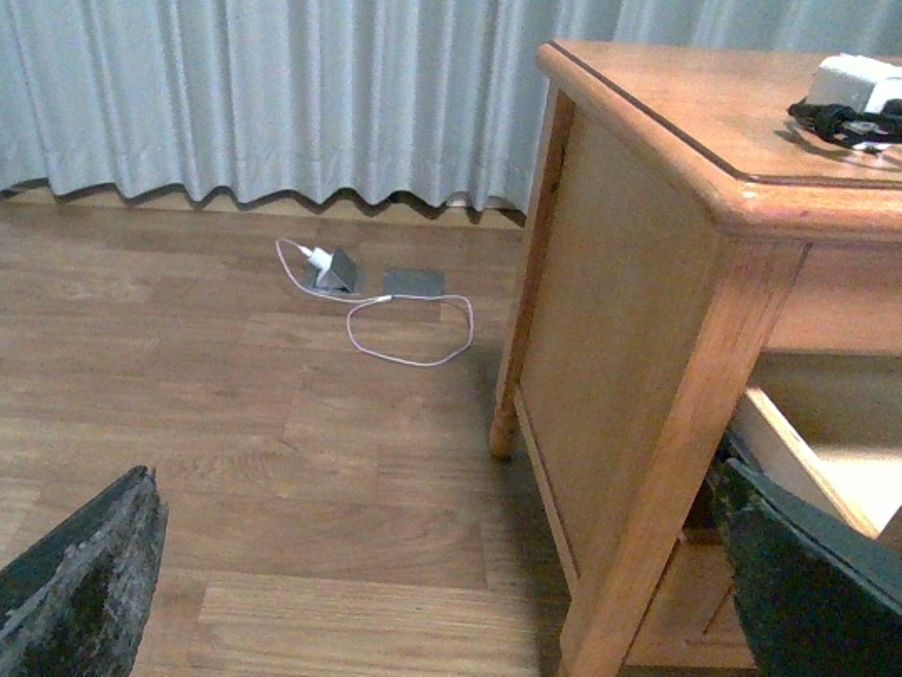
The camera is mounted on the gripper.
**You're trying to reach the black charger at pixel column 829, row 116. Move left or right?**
Right, I think.

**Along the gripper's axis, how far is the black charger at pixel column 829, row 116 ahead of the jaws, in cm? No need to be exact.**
Roughly 26 centimetres.

